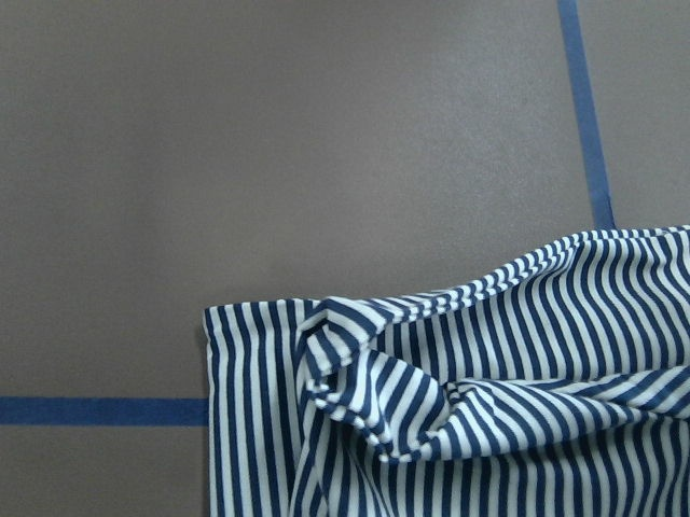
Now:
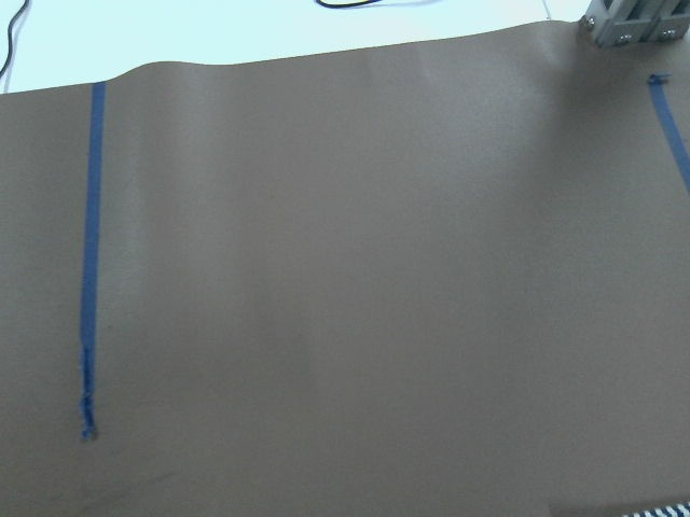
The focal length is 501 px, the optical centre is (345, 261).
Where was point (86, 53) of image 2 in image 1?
out of view
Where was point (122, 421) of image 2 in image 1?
out of view
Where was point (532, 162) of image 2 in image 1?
out of view
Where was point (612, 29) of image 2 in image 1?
out of view
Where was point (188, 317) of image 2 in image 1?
out of view
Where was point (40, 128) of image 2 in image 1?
out of view
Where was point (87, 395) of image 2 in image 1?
out of view
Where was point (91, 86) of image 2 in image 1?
out of view
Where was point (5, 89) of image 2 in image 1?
out of view
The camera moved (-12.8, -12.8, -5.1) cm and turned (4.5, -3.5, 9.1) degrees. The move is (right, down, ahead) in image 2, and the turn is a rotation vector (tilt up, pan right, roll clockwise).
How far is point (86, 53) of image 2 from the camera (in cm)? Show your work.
Same point in image 1: out of view, so can't triangulate
Estimated depth ≈ 52.8 cm
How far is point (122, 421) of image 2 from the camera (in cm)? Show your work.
Same point in image 1: out of view, so can't triangulate
Estimated depth ≈ 29.1 cm
